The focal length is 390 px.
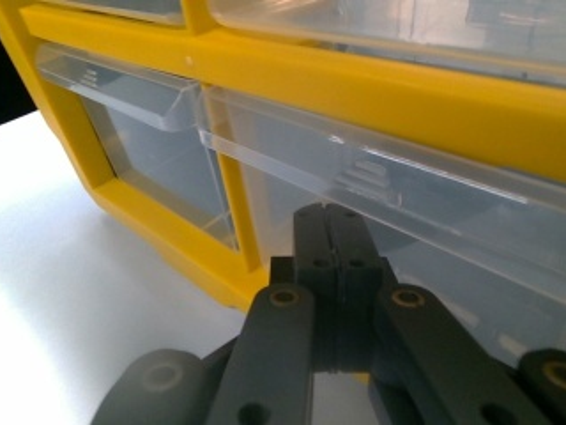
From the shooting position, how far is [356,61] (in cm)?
7.8

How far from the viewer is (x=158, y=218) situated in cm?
19.8

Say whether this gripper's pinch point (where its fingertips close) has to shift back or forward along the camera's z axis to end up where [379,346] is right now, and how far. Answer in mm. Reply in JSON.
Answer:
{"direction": "back", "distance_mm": 35}

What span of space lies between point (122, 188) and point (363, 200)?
0.576ft

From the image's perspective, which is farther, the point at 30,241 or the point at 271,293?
the point at 30,241

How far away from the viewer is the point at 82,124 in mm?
207

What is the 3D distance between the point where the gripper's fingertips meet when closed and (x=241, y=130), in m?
0.04

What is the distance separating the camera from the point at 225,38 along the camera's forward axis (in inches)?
3.95

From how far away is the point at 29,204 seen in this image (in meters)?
0.26

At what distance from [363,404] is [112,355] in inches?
4.26

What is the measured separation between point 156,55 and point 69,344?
5.31 inches

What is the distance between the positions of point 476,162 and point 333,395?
10.8 cm

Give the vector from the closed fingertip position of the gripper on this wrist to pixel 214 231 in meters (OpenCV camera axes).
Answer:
(-0.043, 0.002, 0.068)

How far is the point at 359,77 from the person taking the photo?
0.07 m

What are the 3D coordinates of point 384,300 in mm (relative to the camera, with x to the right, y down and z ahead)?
(19, 16, 72)

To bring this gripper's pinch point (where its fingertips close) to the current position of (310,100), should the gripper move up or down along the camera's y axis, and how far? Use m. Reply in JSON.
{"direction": "up", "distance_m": 0.032}

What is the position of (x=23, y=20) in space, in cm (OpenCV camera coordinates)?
(-11.4, -8.4, 17.0)

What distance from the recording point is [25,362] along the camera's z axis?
6.71 inches

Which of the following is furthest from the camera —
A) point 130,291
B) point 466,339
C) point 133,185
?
point 133,185

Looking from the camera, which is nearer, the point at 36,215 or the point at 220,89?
the point at 220,89

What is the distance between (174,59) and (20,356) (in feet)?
0.50

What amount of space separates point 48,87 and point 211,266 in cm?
12.1

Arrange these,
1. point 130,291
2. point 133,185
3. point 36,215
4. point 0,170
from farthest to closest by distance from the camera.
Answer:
point 0,170, point 36,215, point 133,185, point 130,291

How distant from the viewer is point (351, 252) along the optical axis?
84 millimetres

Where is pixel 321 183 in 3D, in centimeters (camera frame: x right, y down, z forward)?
(0.9, -0.7, 9.0)

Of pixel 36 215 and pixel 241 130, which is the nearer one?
pixel 241 130

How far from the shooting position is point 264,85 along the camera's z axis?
93mm
